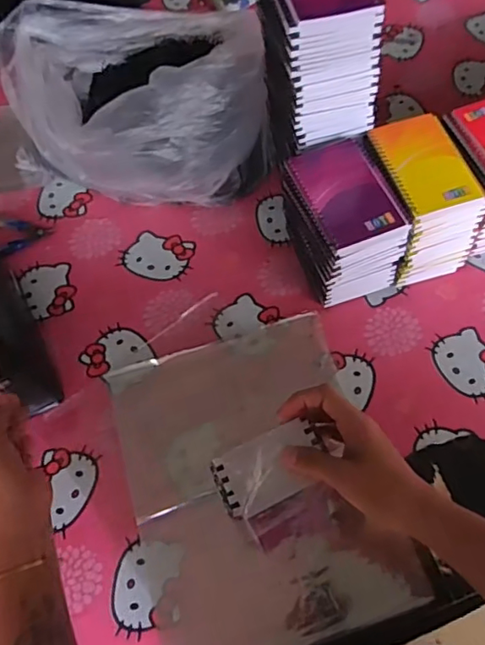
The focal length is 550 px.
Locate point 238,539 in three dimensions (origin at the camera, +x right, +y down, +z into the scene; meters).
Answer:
(-0.003, 0.216, 0.551)

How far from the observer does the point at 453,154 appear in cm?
59.6

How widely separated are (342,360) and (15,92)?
55.0 centimetres

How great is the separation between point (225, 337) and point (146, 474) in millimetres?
179

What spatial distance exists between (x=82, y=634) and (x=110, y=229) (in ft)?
1.559

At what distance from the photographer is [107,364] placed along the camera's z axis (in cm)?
66.5

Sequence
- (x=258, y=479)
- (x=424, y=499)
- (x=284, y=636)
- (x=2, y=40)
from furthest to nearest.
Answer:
(x=2, y=40)
(x=284, y=636)
(x=258, y=479)
(x=424, y=499)

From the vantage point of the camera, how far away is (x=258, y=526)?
55.4cm

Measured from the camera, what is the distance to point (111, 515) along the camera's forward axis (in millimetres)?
588

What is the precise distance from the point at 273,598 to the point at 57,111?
626 millimetres

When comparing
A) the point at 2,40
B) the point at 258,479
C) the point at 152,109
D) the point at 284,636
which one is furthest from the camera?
the point at 2,40

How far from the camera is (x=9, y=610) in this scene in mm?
418

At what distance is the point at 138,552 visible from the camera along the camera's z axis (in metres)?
0.564

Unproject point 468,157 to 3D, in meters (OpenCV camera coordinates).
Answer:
(0.254, -0.185, 0.603)

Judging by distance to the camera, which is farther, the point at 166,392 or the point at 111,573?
the point at 166,392

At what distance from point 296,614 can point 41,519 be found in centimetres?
25.6

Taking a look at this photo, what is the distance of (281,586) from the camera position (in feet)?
1.780

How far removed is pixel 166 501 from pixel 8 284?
1.020 ft

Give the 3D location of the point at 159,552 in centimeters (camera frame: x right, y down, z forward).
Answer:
(-8.1, 22.8, 55.8)

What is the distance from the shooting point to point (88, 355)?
2.202 ft

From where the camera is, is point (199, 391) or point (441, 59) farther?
point (441, 59)

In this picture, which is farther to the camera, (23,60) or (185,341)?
(23,60)

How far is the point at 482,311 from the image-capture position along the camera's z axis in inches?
25.66
